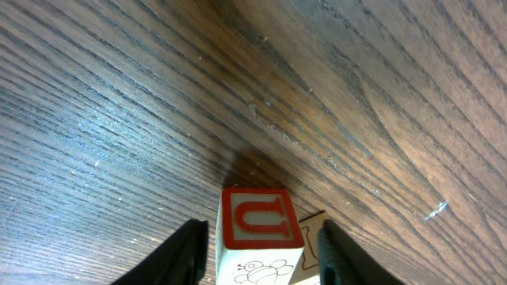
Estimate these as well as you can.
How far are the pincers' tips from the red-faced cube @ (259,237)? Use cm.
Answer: roughly 0.6 cm
